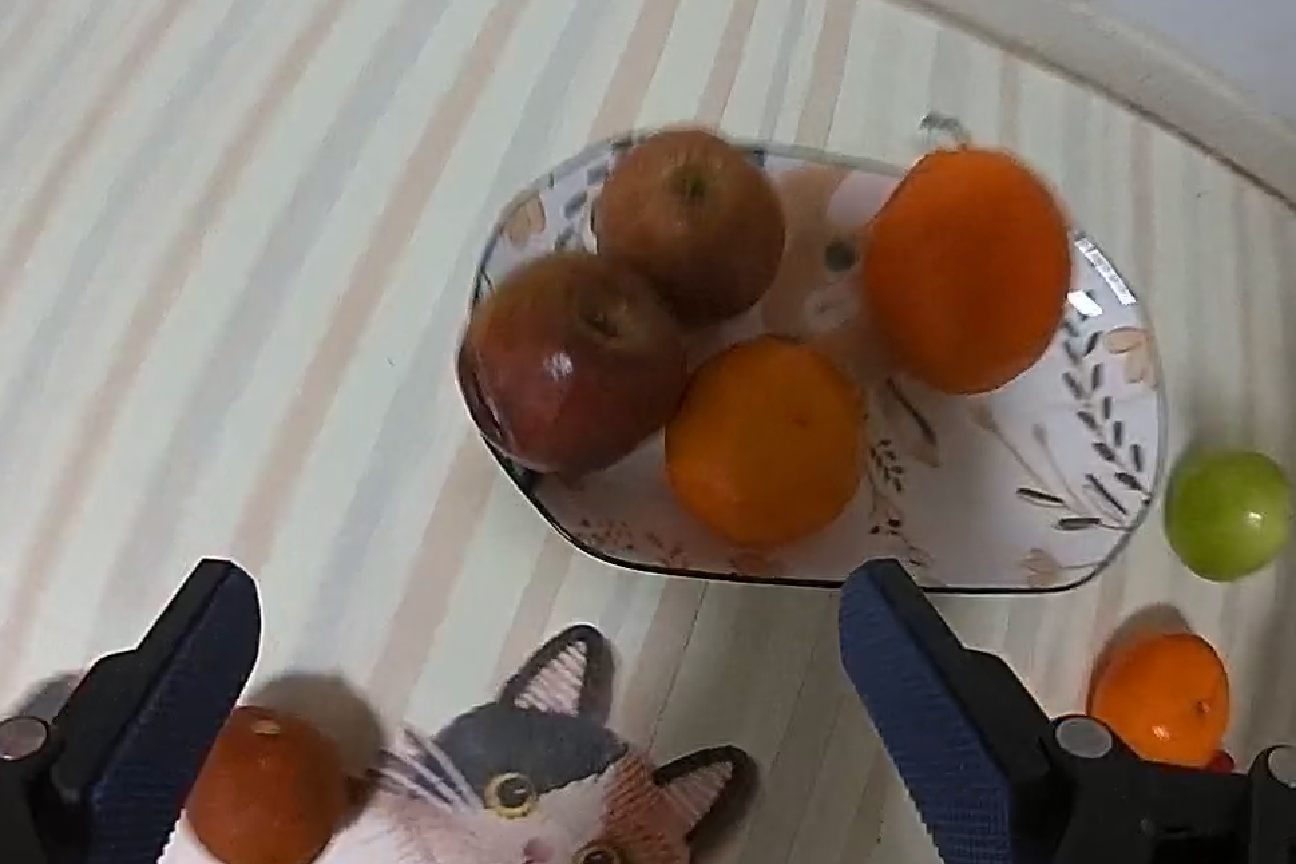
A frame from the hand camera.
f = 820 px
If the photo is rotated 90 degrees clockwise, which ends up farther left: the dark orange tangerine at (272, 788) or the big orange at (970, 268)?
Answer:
The dark orange tangerine
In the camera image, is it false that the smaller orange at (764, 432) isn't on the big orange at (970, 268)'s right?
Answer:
No
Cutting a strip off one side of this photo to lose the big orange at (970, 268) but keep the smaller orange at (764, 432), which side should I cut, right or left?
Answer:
Right
